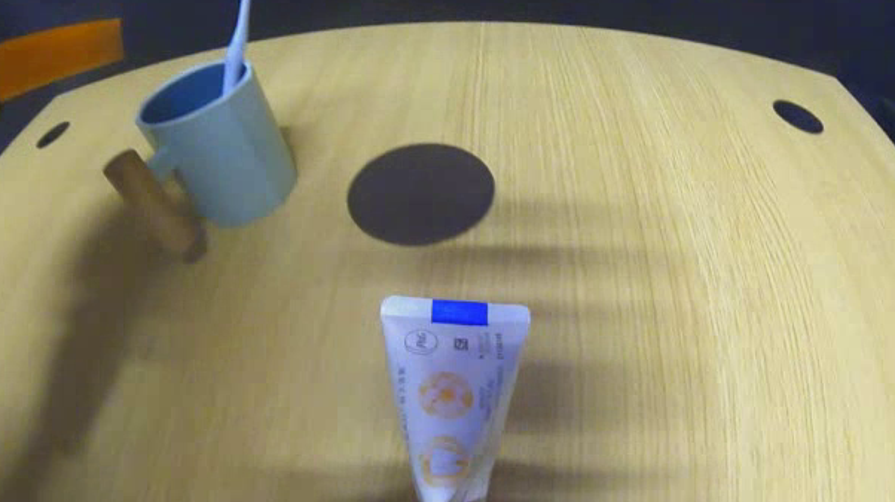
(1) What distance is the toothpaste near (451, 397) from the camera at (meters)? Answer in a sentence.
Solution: Looking through the camera, the toothpaste near (451, 397) is about 0.140 m away.
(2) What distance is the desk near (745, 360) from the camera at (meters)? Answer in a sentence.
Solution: Looking through the camera, the desk near (745, 360) is about 0.219 m away.
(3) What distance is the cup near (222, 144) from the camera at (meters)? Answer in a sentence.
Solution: Looking through the camera, the cup near (222, 144) is about 0.248 m away.
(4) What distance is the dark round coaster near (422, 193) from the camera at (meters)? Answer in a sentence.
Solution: Looking through the camera, the dark round coaster near (422, 193) is about 0.305 m away.
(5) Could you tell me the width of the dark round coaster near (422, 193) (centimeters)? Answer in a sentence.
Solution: From the image, the width of the dark round coaster near (422, 193) is estimated at 9.8 cm.
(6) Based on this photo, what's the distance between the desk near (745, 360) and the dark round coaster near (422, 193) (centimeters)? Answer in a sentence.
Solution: Going straight from the desk near (745, 360) to the dark round coaster near (422, 193) covers 22.9 cm.
